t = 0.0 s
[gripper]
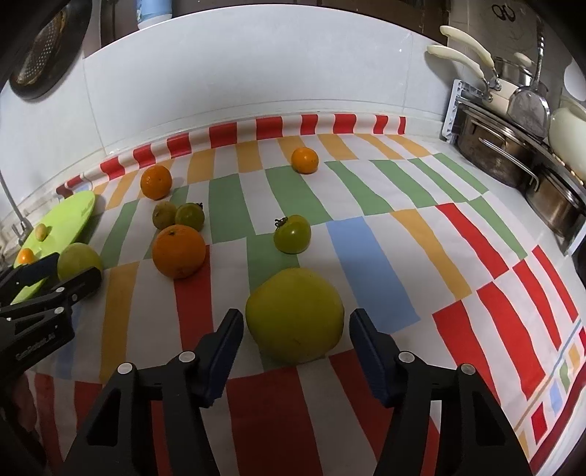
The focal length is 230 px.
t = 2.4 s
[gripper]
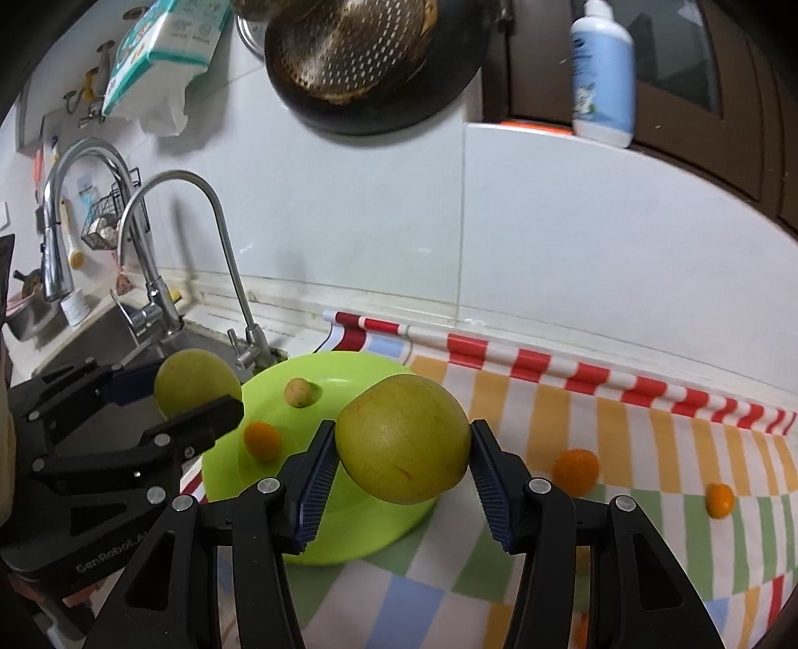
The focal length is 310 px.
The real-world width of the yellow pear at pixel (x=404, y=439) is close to 4.7 cm.
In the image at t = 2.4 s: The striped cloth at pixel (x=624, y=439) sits 23.6 cm from the camera.
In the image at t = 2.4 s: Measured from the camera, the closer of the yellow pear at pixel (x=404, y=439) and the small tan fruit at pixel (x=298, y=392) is the yellow pear.
